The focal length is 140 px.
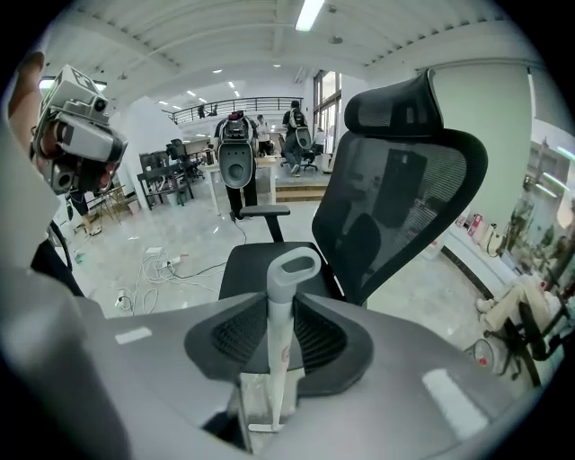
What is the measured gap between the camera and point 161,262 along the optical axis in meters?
1.229

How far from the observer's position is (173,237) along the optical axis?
1.659 m

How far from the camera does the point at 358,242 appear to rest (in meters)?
0.383

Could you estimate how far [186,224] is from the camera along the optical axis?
1.971 m

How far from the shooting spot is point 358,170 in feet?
1.330

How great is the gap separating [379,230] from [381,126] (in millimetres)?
300

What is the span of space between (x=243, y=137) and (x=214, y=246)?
1.264m

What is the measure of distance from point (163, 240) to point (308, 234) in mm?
2094

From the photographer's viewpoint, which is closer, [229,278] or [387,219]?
[387,219]

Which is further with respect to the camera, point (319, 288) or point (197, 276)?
point (197, 276)

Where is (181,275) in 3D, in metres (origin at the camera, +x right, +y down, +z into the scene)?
(-1.030, 0.479, 1.115)

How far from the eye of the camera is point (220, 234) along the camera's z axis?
67.31 inches

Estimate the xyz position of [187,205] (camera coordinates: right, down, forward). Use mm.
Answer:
(-2228, -499, 2698)

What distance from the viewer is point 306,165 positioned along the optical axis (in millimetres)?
4112

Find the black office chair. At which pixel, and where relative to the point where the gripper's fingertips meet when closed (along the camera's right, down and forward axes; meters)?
(395, 207), offset (0.273, -0.099, 0.165)

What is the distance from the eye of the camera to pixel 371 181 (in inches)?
13.85

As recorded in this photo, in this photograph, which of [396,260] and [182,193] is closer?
[396,260]

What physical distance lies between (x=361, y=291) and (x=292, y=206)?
215.8 centimetres
